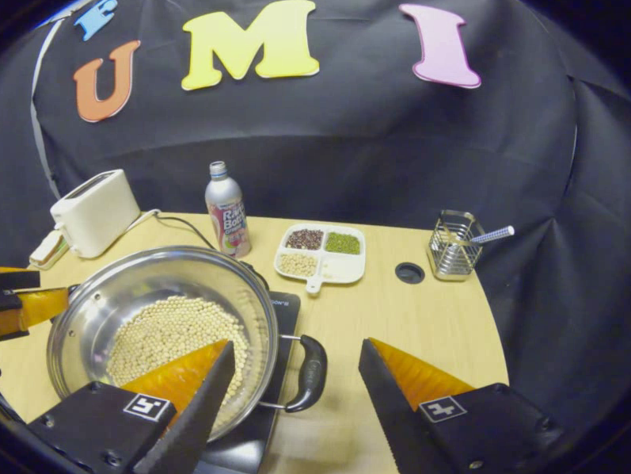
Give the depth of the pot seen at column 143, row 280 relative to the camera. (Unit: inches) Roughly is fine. 10 in
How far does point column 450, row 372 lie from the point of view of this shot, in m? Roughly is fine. 0.26 m
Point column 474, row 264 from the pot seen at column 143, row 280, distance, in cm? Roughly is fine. 50 cm
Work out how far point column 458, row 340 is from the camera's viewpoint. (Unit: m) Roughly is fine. 0.30 m
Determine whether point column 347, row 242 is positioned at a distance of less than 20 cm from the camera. no
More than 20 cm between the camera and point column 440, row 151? yes
